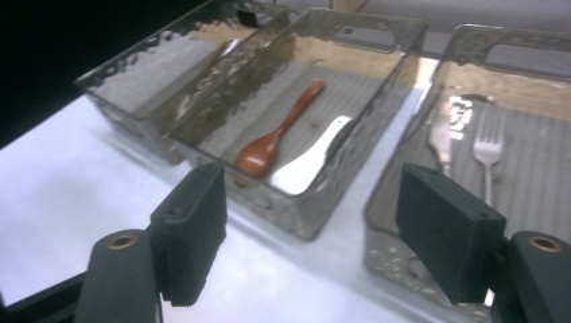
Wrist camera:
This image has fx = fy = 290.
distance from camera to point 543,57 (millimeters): 286
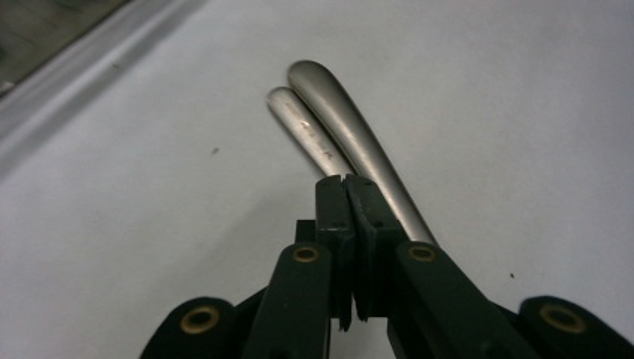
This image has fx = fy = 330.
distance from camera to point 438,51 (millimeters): 157
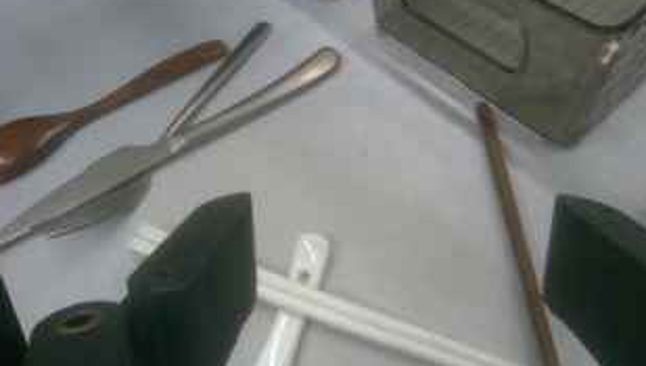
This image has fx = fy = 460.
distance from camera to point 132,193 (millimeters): 266
